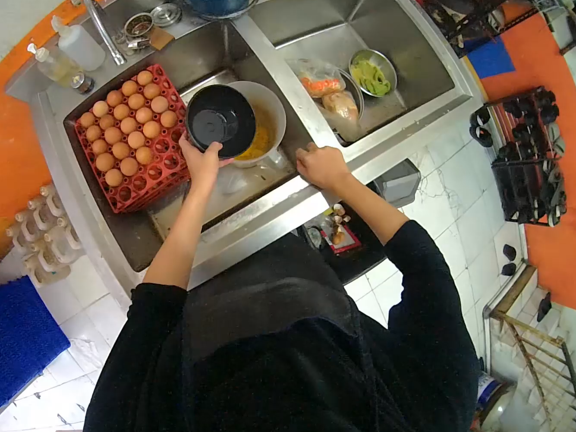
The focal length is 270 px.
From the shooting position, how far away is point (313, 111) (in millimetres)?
563

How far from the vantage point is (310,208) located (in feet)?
1.832

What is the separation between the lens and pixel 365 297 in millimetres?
1495

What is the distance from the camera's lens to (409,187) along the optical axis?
1394 millimetres

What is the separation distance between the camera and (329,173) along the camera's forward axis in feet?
1.640

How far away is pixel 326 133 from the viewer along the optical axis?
1.874 feet

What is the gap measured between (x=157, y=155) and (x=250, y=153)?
1.062ft

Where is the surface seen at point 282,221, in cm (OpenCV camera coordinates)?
(-1.2, 1.2, 54.9)

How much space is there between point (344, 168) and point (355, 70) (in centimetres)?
57.7

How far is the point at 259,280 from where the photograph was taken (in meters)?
0.449

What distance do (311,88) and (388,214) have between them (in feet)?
1.513

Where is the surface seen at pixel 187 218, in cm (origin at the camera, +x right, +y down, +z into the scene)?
(-16.6, 0.3, 41.8)

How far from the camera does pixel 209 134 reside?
1.662 feet

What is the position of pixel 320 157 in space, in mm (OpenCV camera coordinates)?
(64, -113, 506)

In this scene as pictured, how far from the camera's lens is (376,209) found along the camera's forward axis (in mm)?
448

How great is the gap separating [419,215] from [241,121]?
143.6cm
